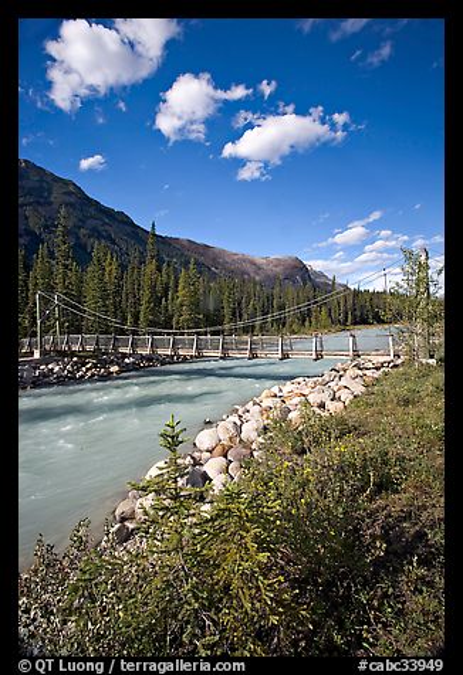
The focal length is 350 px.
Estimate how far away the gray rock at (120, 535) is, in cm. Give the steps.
Endpoints: (120, 522), (120, 544)
True span ≈ 24.6 cm
Span in the image = 544 - 522 = 22 px
Depth = focal length * true span / span in the image = 350 * 24.6 / 22 = 391.4 cm
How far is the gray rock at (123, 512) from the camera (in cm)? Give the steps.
Endpoints: (125, 499), (125, 521)
True span ≈ 30.0 cm
Span in the image = 521 - 499 = 22 px
Depth = focal length * true span / span in the image = 350 * 30.0 / 22 = 477.3 cm
